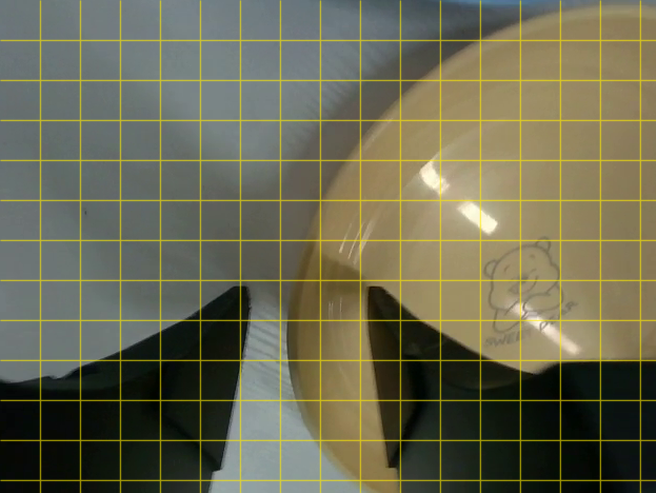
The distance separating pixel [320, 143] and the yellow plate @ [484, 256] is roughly 7.8 centimetres.
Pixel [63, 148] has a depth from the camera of 12.4 centimetres.
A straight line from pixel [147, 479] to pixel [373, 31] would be 13.1 centimetres long.
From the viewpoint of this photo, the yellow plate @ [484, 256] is 16.1 centimetres away.
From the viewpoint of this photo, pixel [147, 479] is 6.9 centimetres away.
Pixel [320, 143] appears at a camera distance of 13.7 centimetres.
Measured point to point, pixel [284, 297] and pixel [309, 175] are 4.6 centimetres apart.
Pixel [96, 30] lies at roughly 11.6 centimetres from the camera.
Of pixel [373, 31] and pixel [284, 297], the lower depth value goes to pixel [373, 31].
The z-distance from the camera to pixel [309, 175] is 14.0 centimetres.
